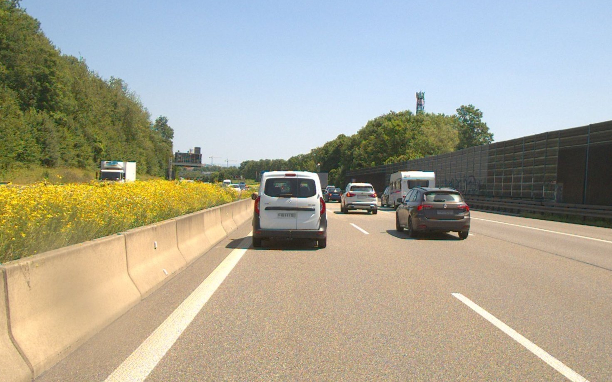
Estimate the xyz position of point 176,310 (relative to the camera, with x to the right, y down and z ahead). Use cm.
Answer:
(-156, 136, 812)

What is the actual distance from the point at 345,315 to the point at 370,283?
2.59 metres

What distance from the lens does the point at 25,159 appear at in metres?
72.2

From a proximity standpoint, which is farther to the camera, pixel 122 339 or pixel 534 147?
pixel 534 147

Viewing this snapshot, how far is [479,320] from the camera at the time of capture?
7787mm

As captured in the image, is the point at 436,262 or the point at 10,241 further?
the point at 436,262

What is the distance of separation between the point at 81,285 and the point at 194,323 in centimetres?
130

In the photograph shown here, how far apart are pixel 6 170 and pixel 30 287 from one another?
221 ft

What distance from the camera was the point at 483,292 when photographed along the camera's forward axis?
986cm

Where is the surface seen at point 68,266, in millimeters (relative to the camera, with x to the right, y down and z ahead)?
(-2243, 685, 6401)

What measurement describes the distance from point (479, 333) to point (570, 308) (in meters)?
2.09

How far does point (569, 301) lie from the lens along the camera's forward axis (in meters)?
9.19

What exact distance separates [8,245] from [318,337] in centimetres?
299

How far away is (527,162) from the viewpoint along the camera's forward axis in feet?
147

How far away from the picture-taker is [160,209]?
11201mm

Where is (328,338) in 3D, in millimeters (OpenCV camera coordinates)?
(225, 1408, 6773)

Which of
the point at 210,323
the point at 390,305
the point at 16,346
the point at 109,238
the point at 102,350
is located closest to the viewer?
the point at 16,346

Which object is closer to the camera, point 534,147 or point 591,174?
point 591,174

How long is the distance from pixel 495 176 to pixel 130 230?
4552cm

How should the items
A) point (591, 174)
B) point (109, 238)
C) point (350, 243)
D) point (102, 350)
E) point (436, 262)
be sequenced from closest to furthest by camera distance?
1. point (102, 350)
2. point (109, 238)
3. point (436, 262)
4. point (350, 243)
5. point (591, 174)

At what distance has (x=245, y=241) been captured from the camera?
18069mm

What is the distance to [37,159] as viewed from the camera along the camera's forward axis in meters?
74.0

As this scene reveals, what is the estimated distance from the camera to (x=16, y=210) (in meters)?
5.70
